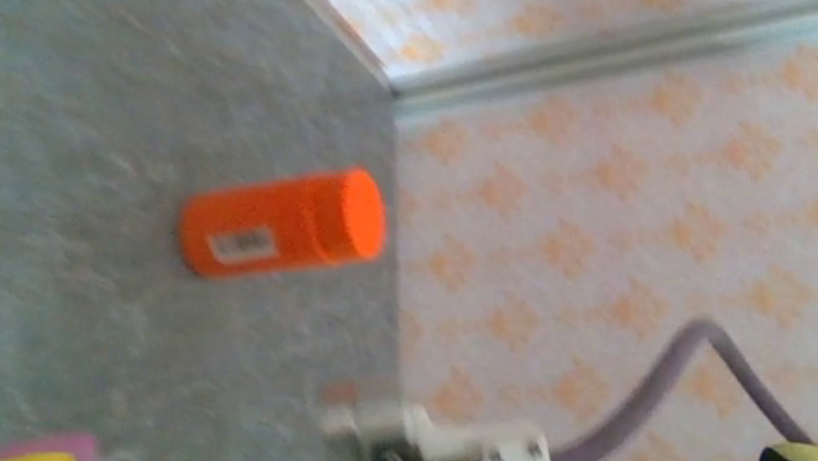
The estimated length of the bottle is 11.8cm.
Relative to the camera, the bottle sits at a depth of 39.9cm.
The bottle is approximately 5.0cm in width.
